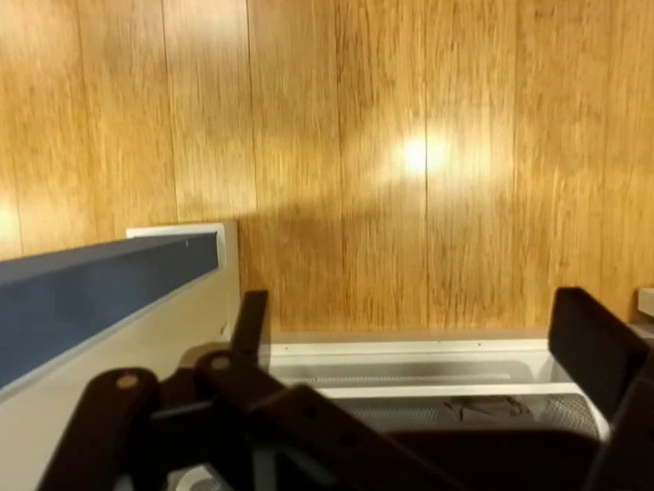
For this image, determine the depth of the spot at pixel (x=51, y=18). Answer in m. Close to 0.847m.
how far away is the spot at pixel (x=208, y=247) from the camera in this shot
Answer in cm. 70.0cm or so.
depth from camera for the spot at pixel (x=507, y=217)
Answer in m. Estimated at 0.839m.
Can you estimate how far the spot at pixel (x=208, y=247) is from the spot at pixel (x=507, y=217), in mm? I'd say 469mm.
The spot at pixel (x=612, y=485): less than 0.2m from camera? yep
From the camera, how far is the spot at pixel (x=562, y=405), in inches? Roughly 24.6in from the viewpoint.
